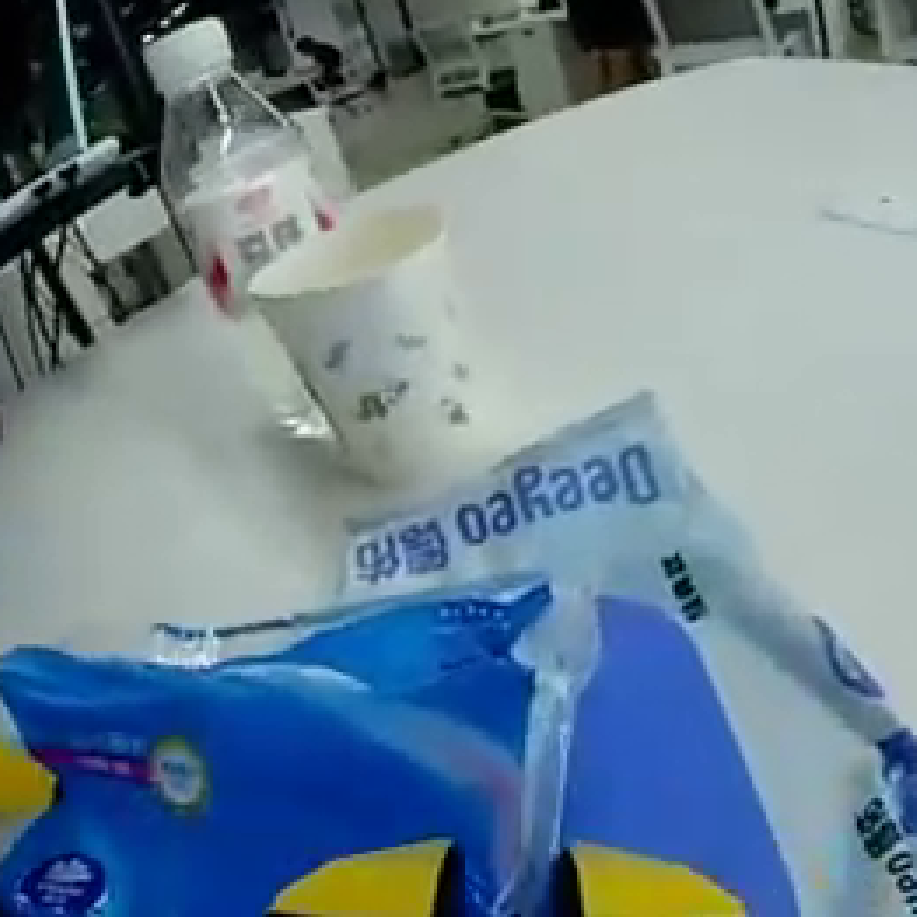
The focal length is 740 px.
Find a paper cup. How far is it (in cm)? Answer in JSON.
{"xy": [362, 302], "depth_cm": 20.8}
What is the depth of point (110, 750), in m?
0.144
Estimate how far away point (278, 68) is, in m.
4.718
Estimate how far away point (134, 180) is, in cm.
56.4
